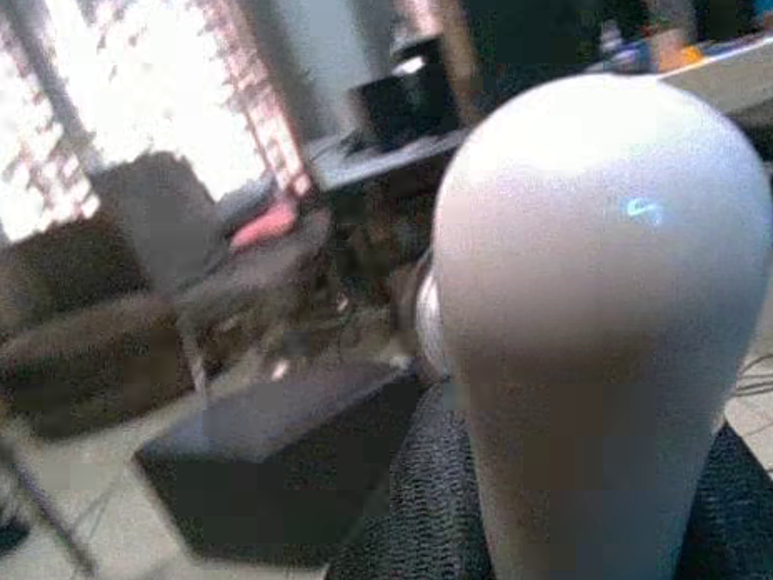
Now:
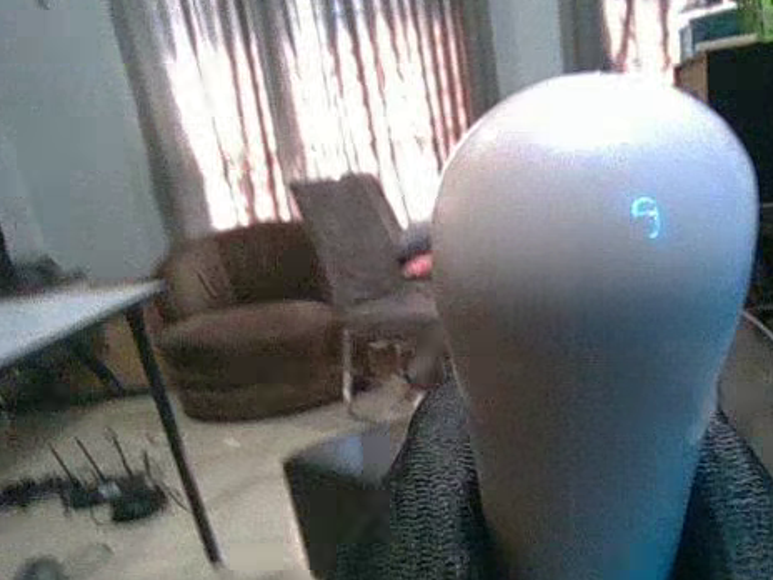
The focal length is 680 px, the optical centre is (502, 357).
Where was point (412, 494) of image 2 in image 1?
on the gripper
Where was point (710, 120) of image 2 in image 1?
on the gripper
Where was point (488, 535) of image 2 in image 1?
on the gripper
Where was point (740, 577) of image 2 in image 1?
on the gripper
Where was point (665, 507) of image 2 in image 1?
on the gripper
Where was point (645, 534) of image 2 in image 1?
on the gripper
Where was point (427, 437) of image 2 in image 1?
on the gripper
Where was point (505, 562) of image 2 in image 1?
on the gripper
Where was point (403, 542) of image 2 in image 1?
on the gripper
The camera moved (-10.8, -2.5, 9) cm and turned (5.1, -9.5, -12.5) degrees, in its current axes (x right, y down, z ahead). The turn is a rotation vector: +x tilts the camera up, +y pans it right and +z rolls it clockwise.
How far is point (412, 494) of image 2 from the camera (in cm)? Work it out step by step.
Match in image 1: it moves with the camera, so can't triangulate
Depth by eye ≈ 6.6 cm
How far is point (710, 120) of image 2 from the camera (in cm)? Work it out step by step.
Match in image 1: it moves with the camera, so can't triangulate
Depth by eye ≈ 6.2 cm
